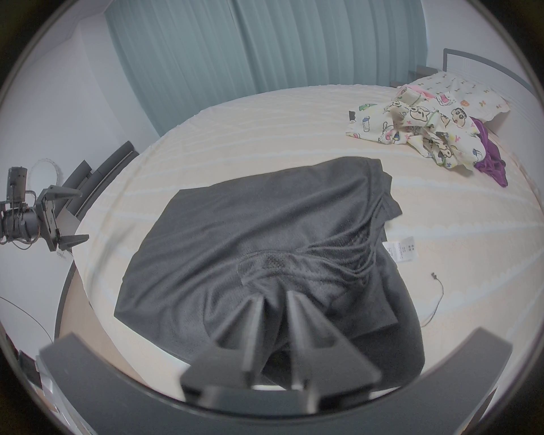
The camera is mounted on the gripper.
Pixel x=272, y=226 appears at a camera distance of 0.16 m.
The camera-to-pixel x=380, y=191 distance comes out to 0.15 m.
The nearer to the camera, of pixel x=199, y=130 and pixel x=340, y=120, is pixel x=340, y=120.
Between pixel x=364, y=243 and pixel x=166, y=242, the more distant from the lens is pixel x=166, y=242.
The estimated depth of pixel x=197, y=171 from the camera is 0.28 m.
